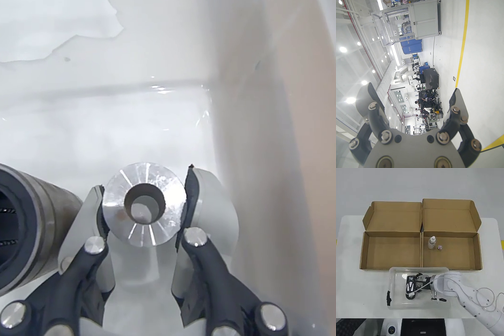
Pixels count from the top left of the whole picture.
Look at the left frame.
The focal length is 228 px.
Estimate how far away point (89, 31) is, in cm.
11.4
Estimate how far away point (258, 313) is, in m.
0.069
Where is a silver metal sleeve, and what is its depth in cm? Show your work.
Location: (163, 183)
Opposite edges: (134, 246), (151, 162)
Size in the image = sqrt((151 - 134)**2 + (246 - 162)**2) = 86 px
True size ~ 3.9 cm
Distance = focal length * true size / size in the image = 228 * 3.9 / 86 = 10.3 cm
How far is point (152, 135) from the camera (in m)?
0.159
